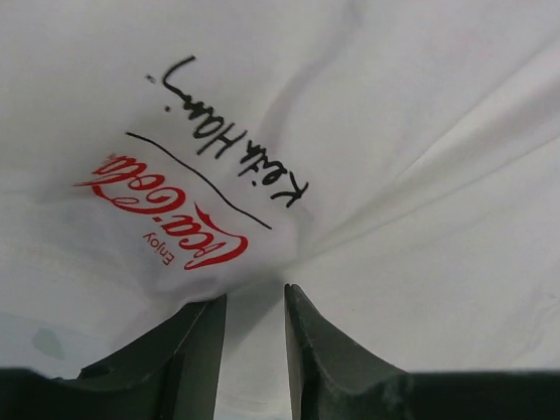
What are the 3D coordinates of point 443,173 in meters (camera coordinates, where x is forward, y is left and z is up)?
(0.154, -0.064, 0.014)

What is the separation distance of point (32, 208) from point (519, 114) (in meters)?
0.176

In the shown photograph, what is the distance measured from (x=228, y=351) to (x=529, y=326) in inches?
6.29

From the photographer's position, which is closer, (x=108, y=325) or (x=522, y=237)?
(x=108, y=325)

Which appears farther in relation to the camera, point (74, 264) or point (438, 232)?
point (438, 232)

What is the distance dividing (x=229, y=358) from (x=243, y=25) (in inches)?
5.00

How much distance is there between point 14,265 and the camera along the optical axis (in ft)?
0.423

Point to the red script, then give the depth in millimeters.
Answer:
(162, 212), 131 millimeters

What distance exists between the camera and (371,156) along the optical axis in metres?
0.142

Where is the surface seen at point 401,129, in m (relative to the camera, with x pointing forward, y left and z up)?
(0.139, -0.043, 0.028)

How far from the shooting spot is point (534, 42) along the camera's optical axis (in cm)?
14.0

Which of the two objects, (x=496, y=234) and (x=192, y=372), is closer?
(x=192, y=372)

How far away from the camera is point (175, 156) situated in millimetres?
126

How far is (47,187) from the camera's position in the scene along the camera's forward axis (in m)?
0.121

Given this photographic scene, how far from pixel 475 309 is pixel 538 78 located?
107 mm

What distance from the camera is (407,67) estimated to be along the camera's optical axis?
13.3cm

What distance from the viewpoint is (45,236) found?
12.9 cm

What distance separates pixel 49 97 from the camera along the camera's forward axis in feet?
0.361
